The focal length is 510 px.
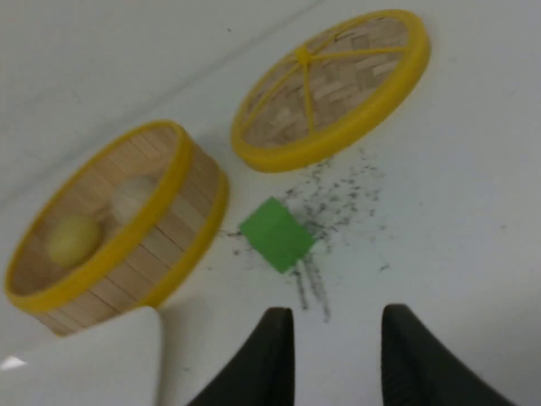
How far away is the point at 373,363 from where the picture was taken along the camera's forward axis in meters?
0.271

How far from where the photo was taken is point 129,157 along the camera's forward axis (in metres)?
0.578

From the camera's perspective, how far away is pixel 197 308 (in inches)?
15.98

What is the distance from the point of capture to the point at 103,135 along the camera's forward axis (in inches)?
34.30

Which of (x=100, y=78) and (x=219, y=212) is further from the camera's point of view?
(x=100, y=78)

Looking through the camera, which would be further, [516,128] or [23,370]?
[23,370]

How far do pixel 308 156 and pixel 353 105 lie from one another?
2.28 inches

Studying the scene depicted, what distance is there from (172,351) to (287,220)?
135 millimetres

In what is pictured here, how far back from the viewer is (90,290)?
415 mm

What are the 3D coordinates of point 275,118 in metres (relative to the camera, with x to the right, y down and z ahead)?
(0.005, -0.080, 0.487)

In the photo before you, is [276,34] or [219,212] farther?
[276,34]

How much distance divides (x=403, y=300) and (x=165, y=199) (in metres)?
0.224

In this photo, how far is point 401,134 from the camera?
39.8cm

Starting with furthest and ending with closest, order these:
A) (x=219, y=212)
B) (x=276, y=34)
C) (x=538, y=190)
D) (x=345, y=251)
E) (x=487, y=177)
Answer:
(x=276, y=34)
(x=219, y=212)
(x=345, y=251)
(x=487, y=177)
(x=538, y=190)

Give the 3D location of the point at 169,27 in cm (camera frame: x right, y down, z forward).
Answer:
(-14.6, -25.5, 76.9)

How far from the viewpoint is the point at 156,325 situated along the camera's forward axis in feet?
1.228

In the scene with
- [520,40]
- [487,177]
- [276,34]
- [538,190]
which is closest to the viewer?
[538,190]

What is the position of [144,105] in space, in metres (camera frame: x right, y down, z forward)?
(-0.200, -0.156, 0.844)

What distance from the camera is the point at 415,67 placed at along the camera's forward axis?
17.05 inches

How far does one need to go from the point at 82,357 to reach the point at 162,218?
13.8 centimetres

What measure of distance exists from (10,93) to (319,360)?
2.402 feet

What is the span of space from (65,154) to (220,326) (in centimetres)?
63.3

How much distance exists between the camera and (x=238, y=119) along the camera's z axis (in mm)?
549
